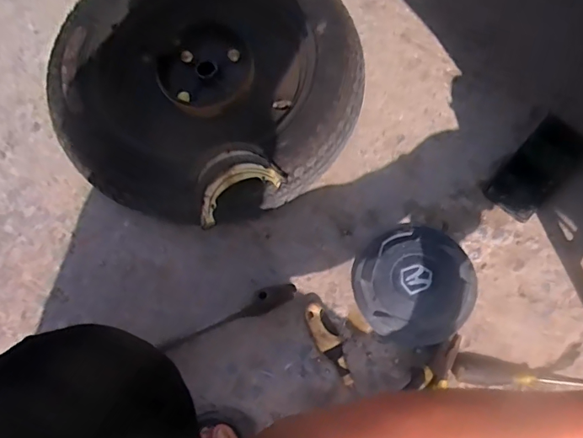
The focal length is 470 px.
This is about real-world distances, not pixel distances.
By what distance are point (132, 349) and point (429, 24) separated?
720 mm

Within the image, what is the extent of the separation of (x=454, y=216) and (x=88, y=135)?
51.3 cm

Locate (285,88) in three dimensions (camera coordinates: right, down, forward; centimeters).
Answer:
(-0.5, -19.3, 73.4)

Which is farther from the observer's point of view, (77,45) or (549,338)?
(77,45)

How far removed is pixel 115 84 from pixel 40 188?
19.2 cm

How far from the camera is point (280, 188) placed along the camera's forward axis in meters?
0.64

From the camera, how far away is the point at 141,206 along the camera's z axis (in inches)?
26.99

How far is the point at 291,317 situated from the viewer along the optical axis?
0.65m

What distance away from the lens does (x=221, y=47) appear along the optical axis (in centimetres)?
76.0

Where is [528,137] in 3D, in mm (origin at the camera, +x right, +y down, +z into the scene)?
(354, -121, 677)

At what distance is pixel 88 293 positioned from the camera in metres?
0.70

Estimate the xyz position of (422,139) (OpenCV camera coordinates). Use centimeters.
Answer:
(20.0, -11.9, 70.7)

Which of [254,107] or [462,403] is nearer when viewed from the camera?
[462,403]

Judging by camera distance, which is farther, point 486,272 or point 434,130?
point 434,130

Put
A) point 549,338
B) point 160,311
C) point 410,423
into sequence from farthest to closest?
point 160,311, point 549,338, point 410,423

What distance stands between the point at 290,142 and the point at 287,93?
120mm

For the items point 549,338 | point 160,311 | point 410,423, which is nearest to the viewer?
point 410,423

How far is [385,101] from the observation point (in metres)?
0.74

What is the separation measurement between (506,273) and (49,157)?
69.8 cm

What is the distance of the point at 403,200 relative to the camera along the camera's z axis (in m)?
0.67

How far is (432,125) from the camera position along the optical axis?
2.345 feet

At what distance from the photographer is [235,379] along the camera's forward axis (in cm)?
63.3

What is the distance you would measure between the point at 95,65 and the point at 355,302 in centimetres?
51.1
